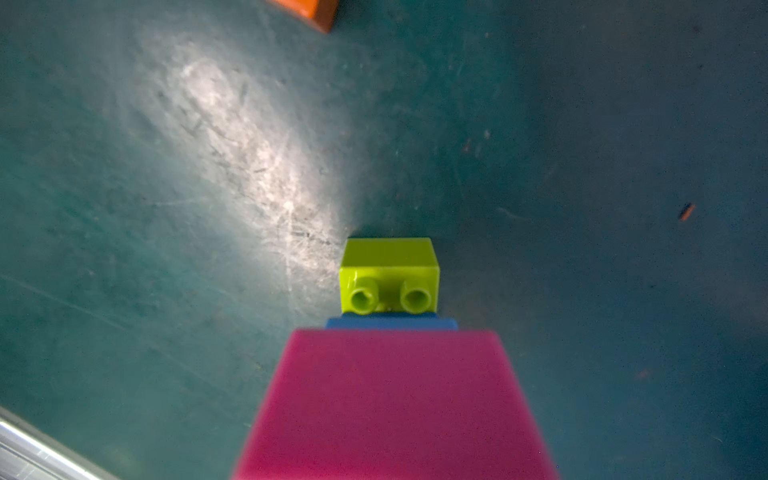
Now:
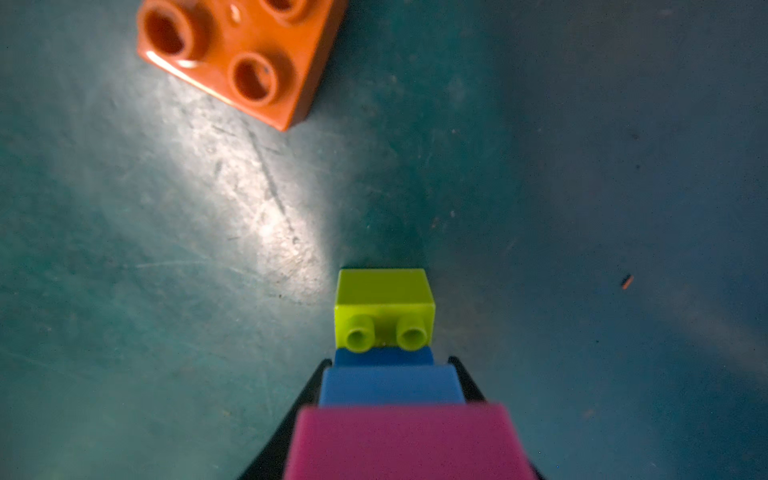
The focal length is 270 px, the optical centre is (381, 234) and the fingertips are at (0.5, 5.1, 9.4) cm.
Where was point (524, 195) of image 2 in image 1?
[567, 109]
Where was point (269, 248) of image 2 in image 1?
[296, 180]
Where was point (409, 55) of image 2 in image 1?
out of view
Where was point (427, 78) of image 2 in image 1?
out of view
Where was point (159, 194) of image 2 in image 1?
[188, 123]
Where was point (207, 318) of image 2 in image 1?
[237, 260]
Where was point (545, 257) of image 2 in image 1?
[591, 184]
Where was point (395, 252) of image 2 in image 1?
[426, 181]
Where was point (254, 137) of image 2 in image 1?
[279, 49]
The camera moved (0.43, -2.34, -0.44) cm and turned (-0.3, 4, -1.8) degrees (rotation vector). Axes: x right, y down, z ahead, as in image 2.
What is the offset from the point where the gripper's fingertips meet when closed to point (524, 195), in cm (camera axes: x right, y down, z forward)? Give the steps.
Same point in image 1: (567, 109)
Lens distortion: small
Without the rotation = (567, 109) rotated by (0.3, -4, 1.8) degrees = (544, 118)
Shift in y = 118 − 195 = -77 px
Pixels from centre = 118 − 234 = -116 px
Depth = (focal length × move down − pixels from centre × move ahead) / shift = (270 × (-2.34) − (-116) × (-0.44)) / (-77) = (-631.8 − 51.04) / (-77) = -682.84 / (-77) = 8.9 cm
Right of the camera = (x − centre x) × depth / focal length = (524 − 381) × 8.9 / 270 = 4.7 cm
Down from the camera = (y − centre y) × depth / focal length = (195 − 234) × 8.9 / 270 = -1.3 cm
Offset = (right, down, depth) − fingertips = (4.7, -1.3, 8.9) − (0.5, 5.1, 9.4) = (4.2, -6.4, -0.5) cm
Is that point where the fingertips would close? no
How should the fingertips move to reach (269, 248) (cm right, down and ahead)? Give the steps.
Same point in image 1: (296, 180)
Lens distortion: small
Without the rotation = (296, 180) rotated by (0.3, -4, 1.8) degrees = (277, 174)
Shift in y = 174 − 248 = -74 px
Pixels from centre = 174 − 234 = -60 px
Depth = (focal length × move down − pixels from centre × move ahead) / shift = (270 × (-2.34) − (-60) × (-0.44)) / (-74) = (-631.8 − 26.4) / (-74) = -658.2 / (-74) = 8.9 cm
Right of the camera = (x − centre x) × depth / focal length = (269 − 381) × 8.9 / 270 = -3.7 cm
Down from the camera = (y − centre y) × depth / focal length = (248 − 234) × 8.9 / 270 = 0.5 cm
Offset = (right, down, depth) − fingertips = (-3.7, 0.5, 8.9) − (0.5, 5.1, 9.4) = (-4.2, -4.6, -0.5) cm
Is that point where the fingertips would close? no
